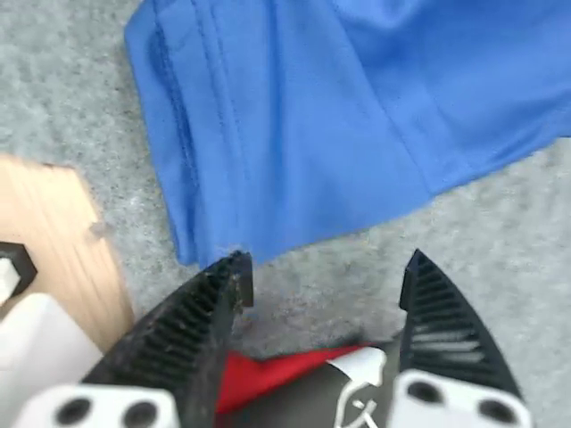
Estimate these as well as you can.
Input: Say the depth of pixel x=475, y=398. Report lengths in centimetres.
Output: 7.5
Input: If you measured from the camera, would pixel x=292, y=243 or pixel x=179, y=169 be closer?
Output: pixel x=179, y=169
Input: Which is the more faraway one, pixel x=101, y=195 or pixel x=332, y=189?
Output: pixel x=332, y=189
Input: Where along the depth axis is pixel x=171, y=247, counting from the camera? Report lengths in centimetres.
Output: 16.7
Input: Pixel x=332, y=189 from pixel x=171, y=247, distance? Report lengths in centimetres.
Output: 7.3
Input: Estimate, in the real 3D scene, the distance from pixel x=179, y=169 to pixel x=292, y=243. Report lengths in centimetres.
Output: 6.0
